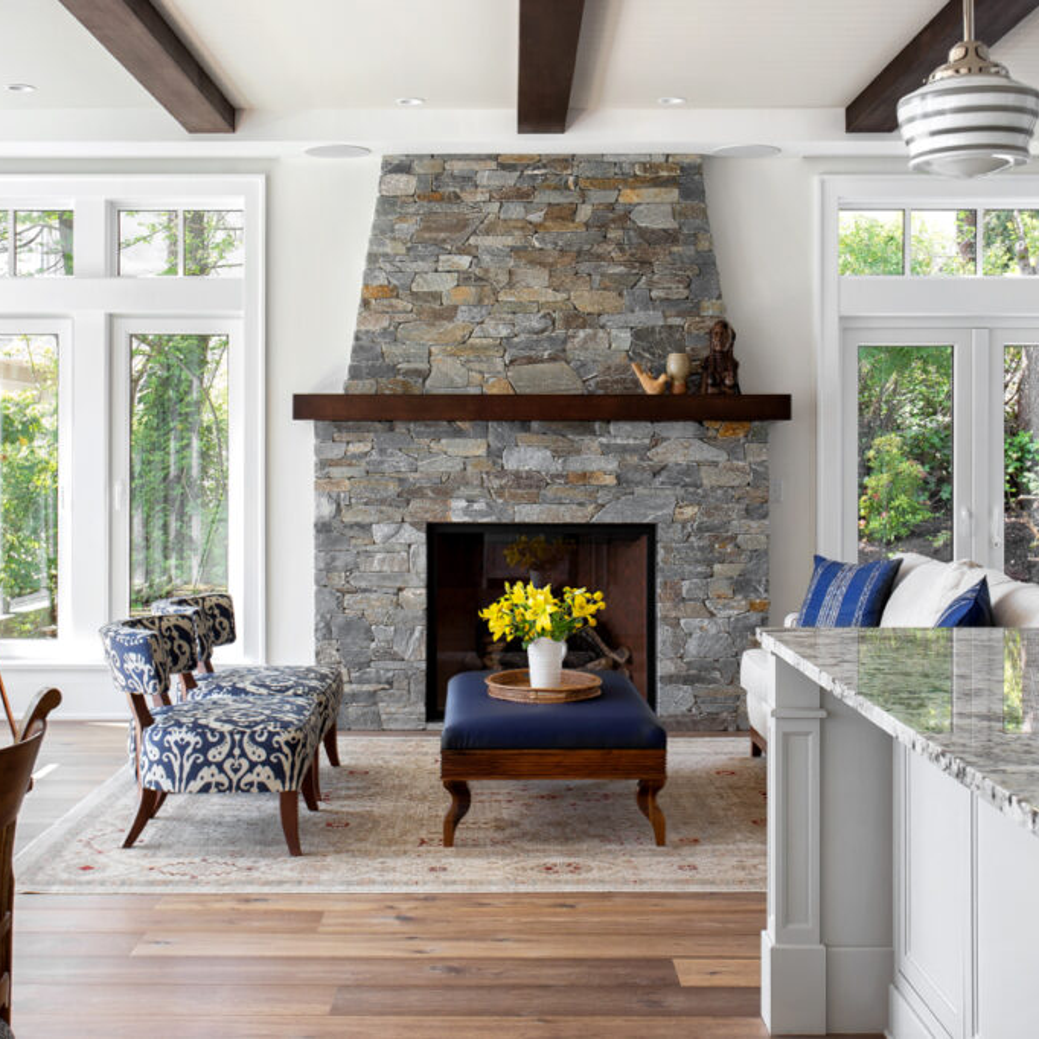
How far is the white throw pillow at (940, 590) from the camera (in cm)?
418.8
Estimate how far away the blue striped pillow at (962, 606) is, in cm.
360.2
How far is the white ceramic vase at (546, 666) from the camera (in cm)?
416.0
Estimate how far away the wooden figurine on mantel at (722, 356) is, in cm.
569.9
